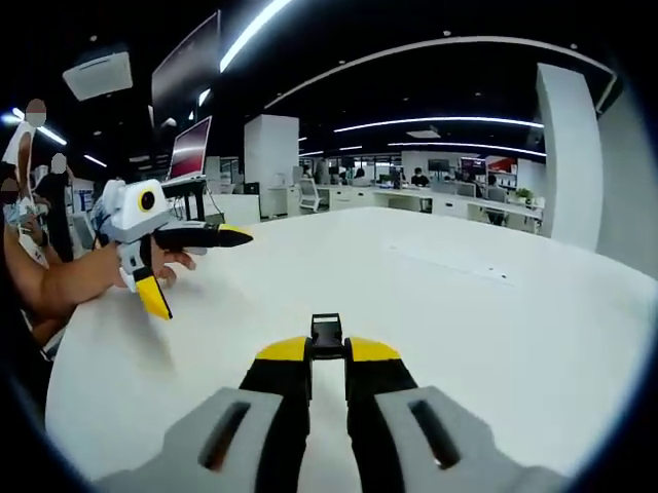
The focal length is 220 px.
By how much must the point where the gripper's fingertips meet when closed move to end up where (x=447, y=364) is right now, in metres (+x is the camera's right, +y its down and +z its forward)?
(0.089, 0.044, 0.014)

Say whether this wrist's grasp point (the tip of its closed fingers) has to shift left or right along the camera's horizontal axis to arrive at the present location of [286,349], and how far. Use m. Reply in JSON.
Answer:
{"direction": "left", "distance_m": 0.031}

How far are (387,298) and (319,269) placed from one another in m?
0.13

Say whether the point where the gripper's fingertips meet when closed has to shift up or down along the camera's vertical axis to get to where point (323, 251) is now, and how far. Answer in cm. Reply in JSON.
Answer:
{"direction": "up", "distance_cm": 4.4}

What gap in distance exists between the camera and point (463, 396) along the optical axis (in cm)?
10.6

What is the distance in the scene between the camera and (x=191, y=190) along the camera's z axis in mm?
761

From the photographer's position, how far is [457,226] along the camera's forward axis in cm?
64.1

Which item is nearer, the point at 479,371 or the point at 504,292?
the point at 479,371

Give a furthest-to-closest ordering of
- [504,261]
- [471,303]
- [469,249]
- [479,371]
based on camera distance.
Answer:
[469,249] > [504,261] > [471,303] > [479,371]

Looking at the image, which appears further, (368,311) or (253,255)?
(253,255)

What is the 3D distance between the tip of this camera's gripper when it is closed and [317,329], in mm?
21

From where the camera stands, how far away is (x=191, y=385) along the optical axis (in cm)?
12.0

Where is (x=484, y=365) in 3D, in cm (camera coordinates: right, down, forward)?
(13.5, 10.3, 12.9)

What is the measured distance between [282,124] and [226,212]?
3.63 m

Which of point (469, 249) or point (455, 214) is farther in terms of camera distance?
point (455, 214)

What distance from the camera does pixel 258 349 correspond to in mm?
172

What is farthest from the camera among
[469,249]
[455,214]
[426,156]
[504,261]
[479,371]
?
[426,156]

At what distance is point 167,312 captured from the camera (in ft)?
0.44

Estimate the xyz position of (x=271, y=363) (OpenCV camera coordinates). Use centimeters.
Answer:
(-2.3, 4.9, 7.9)

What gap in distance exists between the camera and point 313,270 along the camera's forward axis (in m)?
0.34

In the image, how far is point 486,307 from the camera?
0.681 ft

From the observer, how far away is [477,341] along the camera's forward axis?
0.16m

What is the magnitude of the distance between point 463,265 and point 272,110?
528.7cm

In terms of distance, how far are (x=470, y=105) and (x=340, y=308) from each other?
4.77m

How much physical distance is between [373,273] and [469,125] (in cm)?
561.5

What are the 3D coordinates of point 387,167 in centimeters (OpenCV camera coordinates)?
(144.4, -190.1, 493.3)

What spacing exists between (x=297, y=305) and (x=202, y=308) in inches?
4.80
